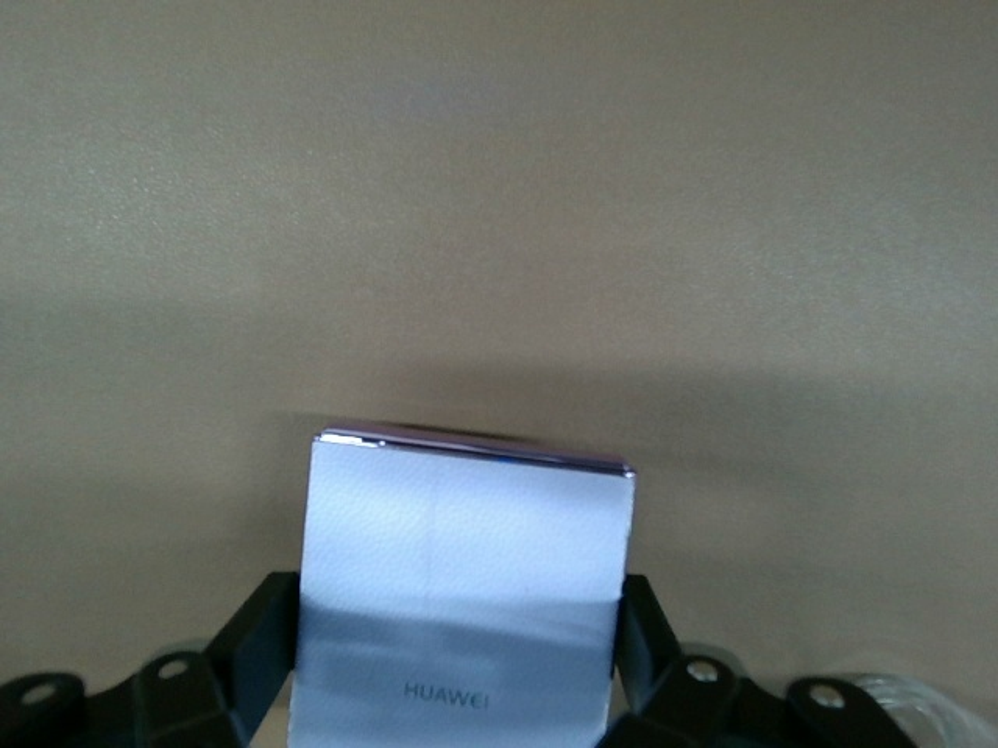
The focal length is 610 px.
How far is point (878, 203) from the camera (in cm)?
17.3
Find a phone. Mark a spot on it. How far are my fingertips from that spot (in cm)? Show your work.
Where the fingertips would meet: pixel (463, 596), depth ≈ 16.4 cm
Phone: pixel (465, 553), depth ≈ 13.4 cm
Forward = object depth - fingertip depth = 13.4 - 16.4 = -3.0 cm
Right of the fingertips ≈ 0.3 cm
Down from the fingertips ≈ -2.0 cm
Total distance = √(forward² + right² + down²) = √((-3.0)² + 0.3² + (-2.0)²) = 3.6 cm
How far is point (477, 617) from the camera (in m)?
0.134
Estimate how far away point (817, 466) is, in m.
0.181
